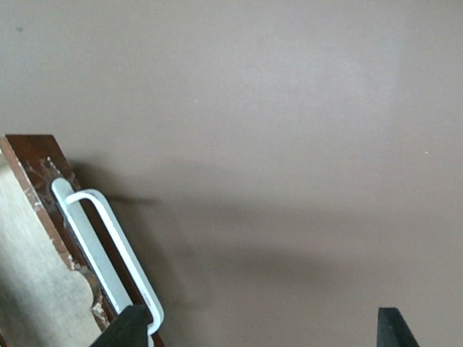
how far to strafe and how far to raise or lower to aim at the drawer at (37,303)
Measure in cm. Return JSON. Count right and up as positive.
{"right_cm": -28.2, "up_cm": -15.4}

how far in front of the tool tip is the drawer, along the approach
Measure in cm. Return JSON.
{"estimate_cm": 27.4}

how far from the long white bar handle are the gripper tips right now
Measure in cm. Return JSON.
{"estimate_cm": 27.4}

